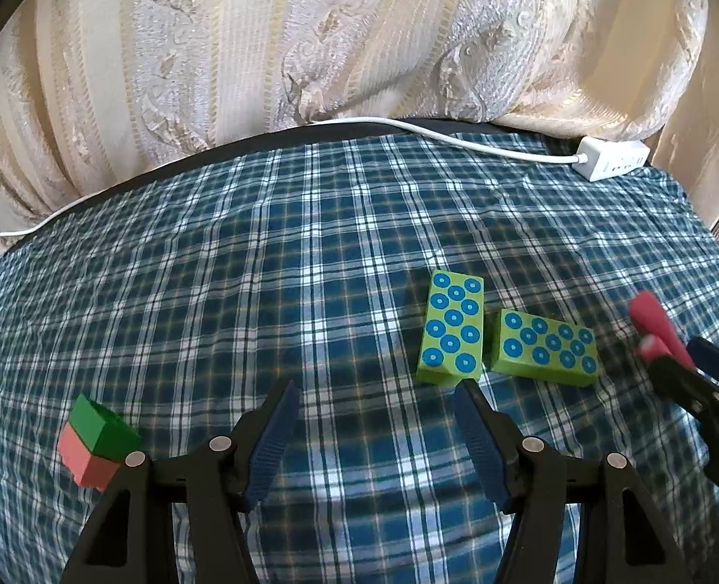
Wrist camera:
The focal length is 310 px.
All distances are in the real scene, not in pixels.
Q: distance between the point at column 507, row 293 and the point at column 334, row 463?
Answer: 0.135 metres
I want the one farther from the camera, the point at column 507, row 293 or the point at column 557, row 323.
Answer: the point at column 507, row 293
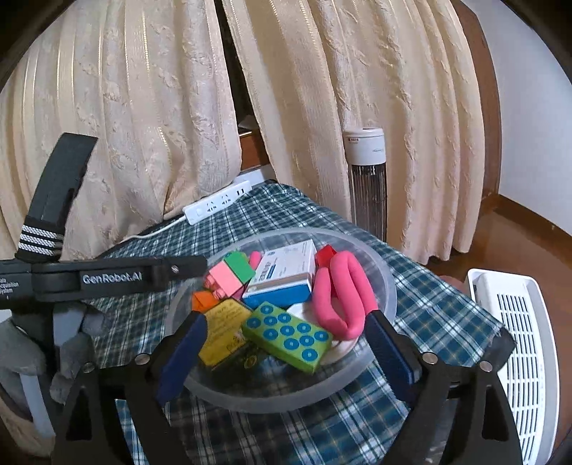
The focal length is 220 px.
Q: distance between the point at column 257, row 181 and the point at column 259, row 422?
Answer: 0.628 metres
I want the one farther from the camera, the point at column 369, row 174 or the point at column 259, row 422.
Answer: the point at column 369, row 174
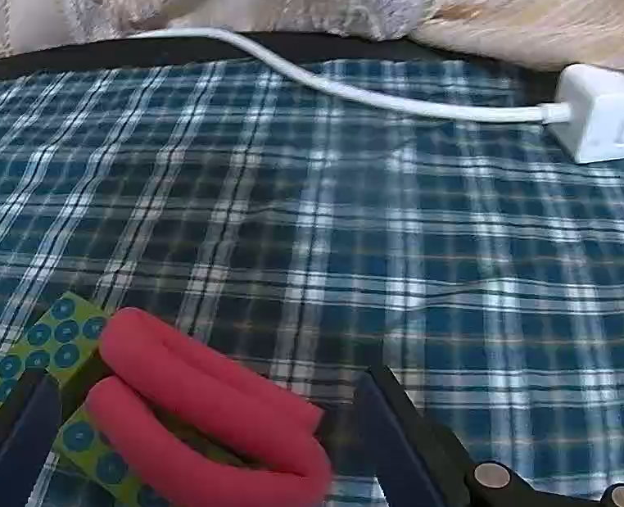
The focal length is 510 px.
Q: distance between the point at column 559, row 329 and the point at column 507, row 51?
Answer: 0.172 metres
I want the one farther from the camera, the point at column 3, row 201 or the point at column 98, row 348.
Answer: the point at column 3, row 201
